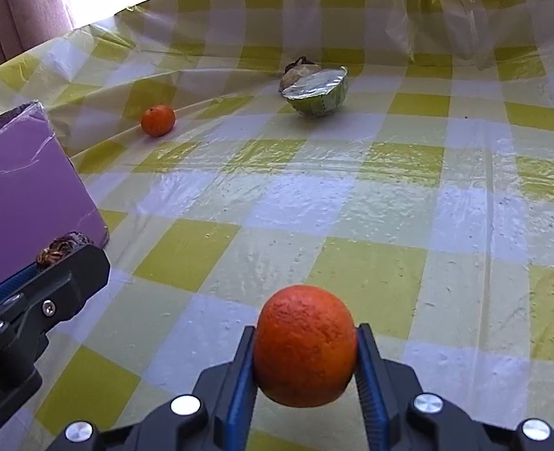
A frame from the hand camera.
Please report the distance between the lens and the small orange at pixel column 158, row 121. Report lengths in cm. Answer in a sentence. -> Relative to the camera, the small orange at pixel column 158, row 121 sits at a depth of 39.3 cm.
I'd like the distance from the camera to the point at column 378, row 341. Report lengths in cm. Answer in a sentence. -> In camera coordinates, the point at column 378, row 341 has a depth of 14.8 cm.
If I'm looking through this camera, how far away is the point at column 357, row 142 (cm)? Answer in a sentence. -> The depth of the point at column 357, row 142 is 28.2 cm.
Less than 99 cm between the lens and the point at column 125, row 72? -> yes
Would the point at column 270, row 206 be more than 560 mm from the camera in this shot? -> no
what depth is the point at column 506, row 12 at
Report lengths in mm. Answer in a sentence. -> From the viewpoint of this photo, the point at column 506, row 12 is 319 mm away.
